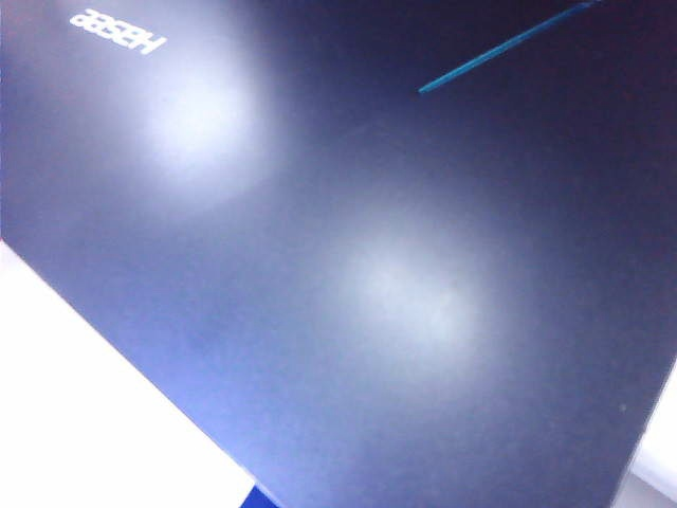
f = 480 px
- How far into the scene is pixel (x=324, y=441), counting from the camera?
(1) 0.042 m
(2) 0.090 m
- 2
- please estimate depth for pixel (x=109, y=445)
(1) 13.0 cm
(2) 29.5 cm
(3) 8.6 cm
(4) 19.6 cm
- 4
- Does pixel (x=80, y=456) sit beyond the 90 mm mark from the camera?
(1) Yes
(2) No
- 1
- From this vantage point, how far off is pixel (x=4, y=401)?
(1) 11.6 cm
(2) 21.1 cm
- 2
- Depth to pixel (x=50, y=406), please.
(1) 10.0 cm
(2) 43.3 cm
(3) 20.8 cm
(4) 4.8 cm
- 3
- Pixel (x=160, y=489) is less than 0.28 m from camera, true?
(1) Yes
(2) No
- 1
